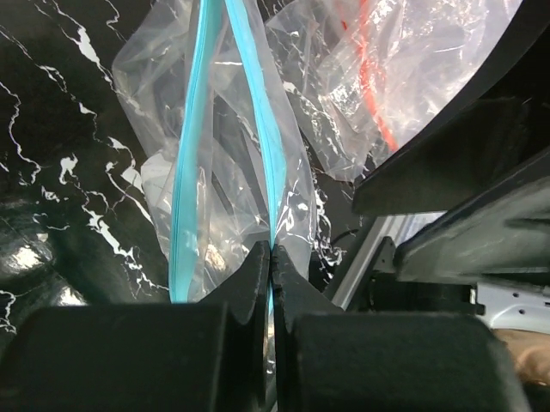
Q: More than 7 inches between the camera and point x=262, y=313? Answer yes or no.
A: no
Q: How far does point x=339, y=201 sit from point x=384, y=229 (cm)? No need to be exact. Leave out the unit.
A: 13
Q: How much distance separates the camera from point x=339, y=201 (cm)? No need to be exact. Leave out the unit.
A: 48
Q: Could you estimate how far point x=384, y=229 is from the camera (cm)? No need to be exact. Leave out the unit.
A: 56
